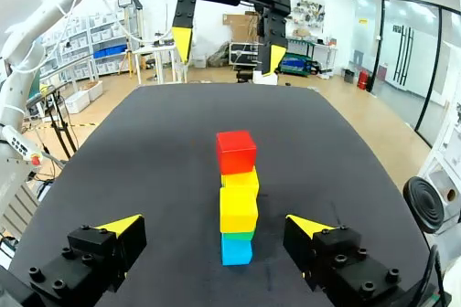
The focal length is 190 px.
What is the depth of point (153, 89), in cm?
61.5
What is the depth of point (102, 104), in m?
2.50
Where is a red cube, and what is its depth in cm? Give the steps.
Pixel: (235, 145)
Edge pixels: (235, 132), (238, 173)
Size in pixels = √((238 − 235)² + (173 − 132)²) = 41 px
True size ≈ 3.9 cm
Distance = focal length × true size / size in pixels = 190 × 3.9 / 41 = 18.1 cm
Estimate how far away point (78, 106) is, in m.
2.30
